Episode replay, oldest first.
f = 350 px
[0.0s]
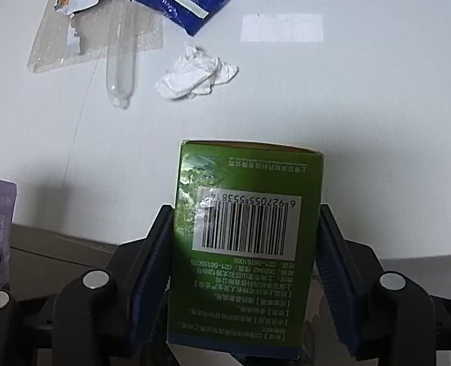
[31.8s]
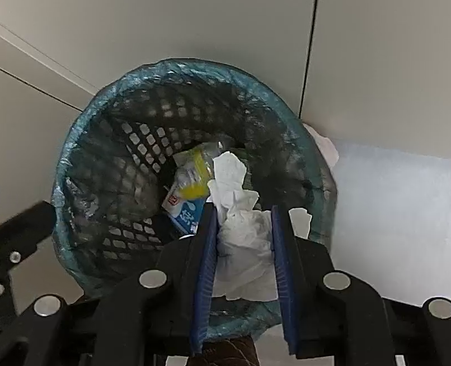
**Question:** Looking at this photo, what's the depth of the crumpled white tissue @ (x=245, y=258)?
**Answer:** 0.125 m

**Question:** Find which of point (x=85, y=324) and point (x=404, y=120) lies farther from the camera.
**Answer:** point (x=404, y=120)

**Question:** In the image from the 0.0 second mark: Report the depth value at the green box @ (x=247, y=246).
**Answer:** 0.107 m

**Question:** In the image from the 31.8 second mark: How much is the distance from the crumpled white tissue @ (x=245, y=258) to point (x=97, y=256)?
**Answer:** 0.291 m

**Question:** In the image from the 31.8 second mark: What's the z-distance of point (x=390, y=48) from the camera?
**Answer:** 0.257 m

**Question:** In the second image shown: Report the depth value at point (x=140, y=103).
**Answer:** 0.369 m

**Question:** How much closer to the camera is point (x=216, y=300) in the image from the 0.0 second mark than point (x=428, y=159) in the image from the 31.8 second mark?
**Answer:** 0.635 m

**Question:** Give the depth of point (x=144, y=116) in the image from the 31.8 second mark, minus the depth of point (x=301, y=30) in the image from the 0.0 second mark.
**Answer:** 0.087 m

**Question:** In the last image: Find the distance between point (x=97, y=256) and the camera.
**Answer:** 0.366 m

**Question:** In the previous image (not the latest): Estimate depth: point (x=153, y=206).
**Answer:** 0.281 m

